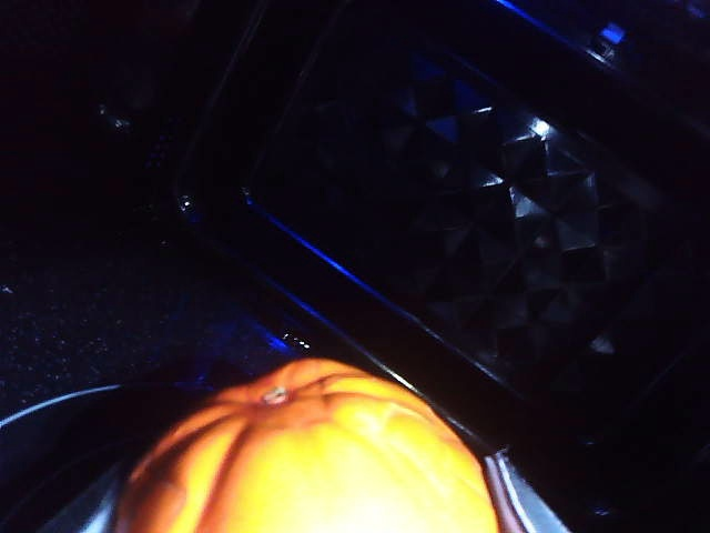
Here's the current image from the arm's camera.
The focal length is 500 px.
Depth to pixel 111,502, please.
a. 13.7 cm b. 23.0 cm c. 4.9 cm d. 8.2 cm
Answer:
d. 8.2 cm
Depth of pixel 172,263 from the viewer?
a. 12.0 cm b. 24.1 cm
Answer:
b. 24.1 cm
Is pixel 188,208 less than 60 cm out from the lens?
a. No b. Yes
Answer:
b. Yes
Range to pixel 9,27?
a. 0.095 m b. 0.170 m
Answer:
b. 0.170 m
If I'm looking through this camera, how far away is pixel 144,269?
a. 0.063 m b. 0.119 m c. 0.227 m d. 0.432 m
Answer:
c. 0.227 m
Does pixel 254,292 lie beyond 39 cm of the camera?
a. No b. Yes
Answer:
a. No
